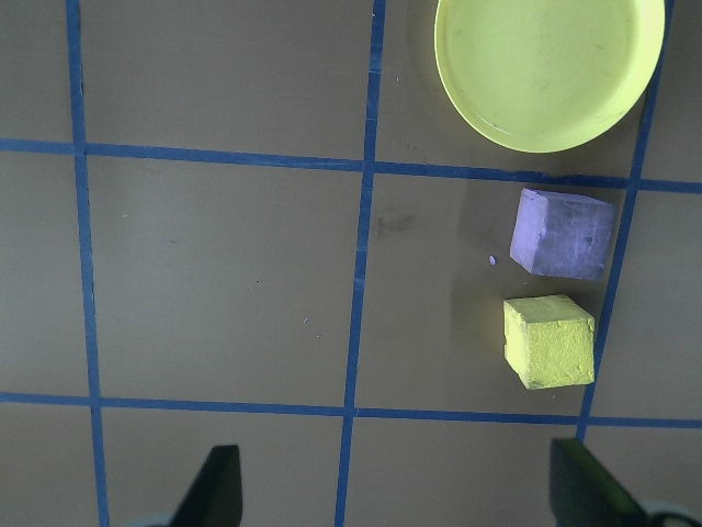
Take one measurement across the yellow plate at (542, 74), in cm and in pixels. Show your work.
Physical size ≈ 17.0 cm
Opposite edges: (441, 76), (649, 76)
Size in pixels = 649 - 441 = 208 px
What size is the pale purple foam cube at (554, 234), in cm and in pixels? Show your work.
Physical size ≈ 7.5 cm
Opposite edges: (515, 226), (609, 245)
Size in pixels = √((609 - 515)² + (245 - 226)²) = 96 px
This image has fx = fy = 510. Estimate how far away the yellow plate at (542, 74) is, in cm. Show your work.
Distance = focal length × physical size / size in pixels = 510 × 17.0 / 208 = 41.7 cm
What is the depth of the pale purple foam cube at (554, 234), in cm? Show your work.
Distance = focal length × physical size / size in pixels = 510 × 7.5 / 96 = 39.8 cm
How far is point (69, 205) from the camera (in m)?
0.436
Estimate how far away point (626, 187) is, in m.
0.449
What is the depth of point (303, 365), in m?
0.484
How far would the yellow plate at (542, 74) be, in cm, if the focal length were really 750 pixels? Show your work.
Distance = focal length × physical size / size in pixels = 750 × 17.0 / 208 = 61.3 cm
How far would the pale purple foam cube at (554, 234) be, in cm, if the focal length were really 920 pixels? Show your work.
Distance = focal length × physical size / size in pixels = 920 × 7.5 / 96 = 71.9 cm
